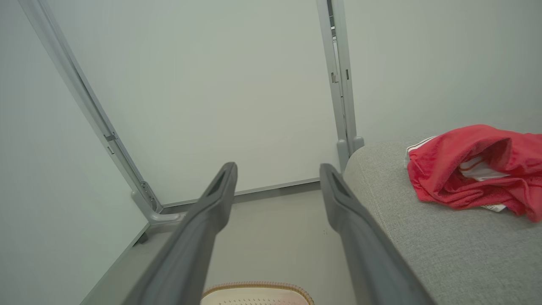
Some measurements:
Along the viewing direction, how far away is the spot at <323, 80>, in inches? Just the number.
30.2
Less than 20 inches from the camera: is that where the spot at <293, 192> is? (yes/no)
no
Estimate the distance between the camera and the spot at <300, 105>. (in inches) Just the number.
32.1
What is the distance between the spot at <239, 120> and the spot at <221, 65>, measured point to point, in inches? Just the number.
8.7
